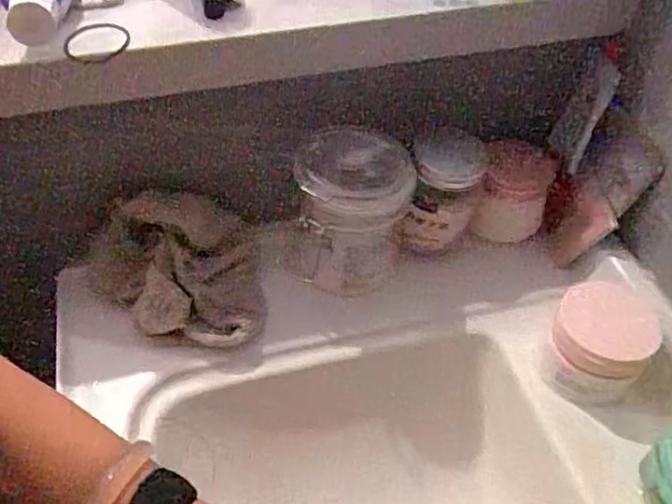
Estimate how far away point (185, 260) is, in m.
0.474
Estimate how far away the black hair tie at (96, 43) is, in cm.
42.2
